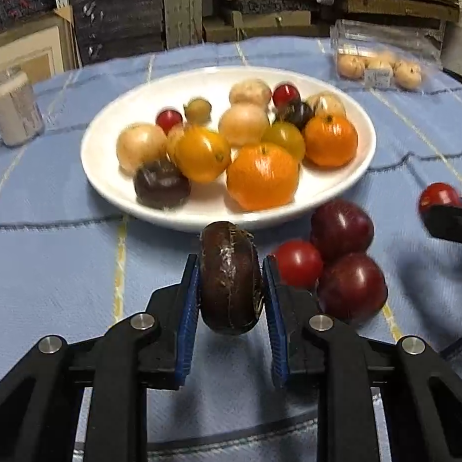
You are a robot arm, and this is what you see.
what length is the dark brown fruit
Tell me briefly.
It measures roughly 1.6 inches.

How far is it from the dark brown fruit at (230,280) over to the small red tomato at (297,263)? Tell me briefly.
It's about 2.7 inches.

Who's closer to the camera, the dark brown fruit or the small red tomato? Tell me briefly.
Going with the dark brown fruit.

